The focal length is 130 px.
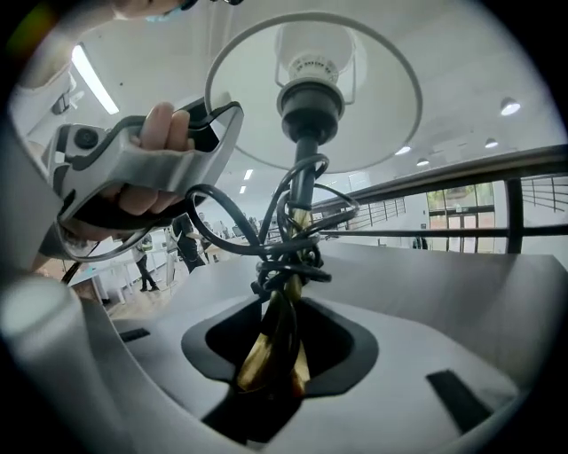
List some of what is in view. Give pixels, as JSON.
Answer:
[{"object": "brass stem", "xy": [266, 355]}, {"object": "pale bulb", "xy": [311, 58]}, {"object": "black cord", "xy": [266, 256]}]

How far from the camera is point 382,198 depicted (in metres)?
0.54
